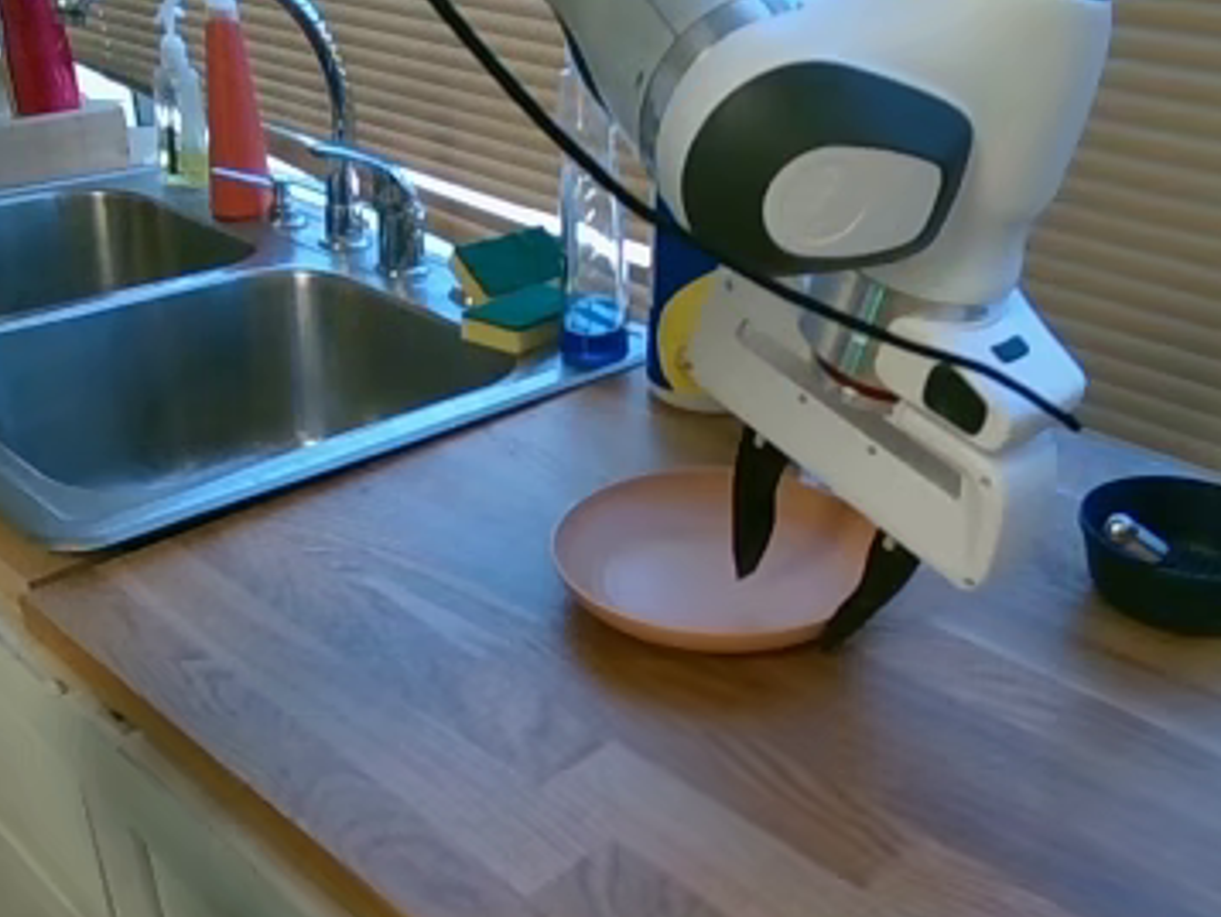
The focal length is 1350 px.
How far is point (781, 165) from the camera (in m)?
0.463
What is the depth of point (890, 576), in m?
0.648
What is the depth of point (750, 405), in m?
0.667
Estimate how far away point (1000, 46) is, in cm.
47.6
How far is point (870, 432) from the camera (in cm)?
61.6
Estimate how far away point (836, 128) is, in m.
0.457
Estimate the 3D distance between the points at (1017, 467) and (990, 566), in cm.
4.8
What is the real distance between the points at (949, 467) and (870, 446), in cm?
4.2
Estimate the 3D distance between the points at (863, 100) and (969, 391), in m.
0.136
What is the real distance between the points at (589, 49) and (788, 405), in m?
0.190
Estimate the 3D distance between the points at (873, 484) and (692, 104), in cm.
21.4
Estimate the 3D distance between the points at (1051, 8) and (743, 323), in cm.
21.7
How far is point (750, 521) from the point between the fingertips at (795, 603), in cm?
5.2
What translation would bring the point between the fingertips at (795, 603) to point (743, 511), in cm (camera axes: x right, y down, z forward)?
-2.9, -4.9, -1.4
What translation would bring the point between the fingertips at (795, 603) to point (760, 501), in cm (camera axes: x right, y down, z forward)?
-2.1, -5.3, -2.7
